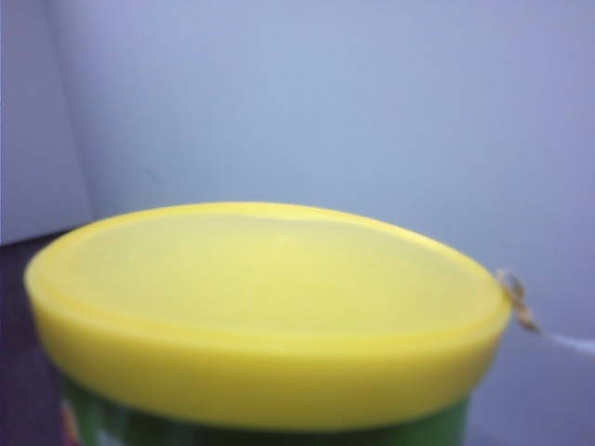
> Is the surface at (545,217) less than 0.22 m out from the lens?
no
> Is the surface at (66,168) in excess of 1.2 m from the lens?
yes
> Quick sanity check: the surface at (32,156) more than 6 m out from the camera?
no
> What's the depth of the surface at (3,304) in this frame? Answer in m. Roughly is fine.
2.0 m
> The surface at (315,203) or the surface at (150,95), farther from camera?
the surface at (150,95)
> what's the real distance the surface at (66,168) to the surface at (236,35)
Answer in m. Roughly is fine.
2.3 m
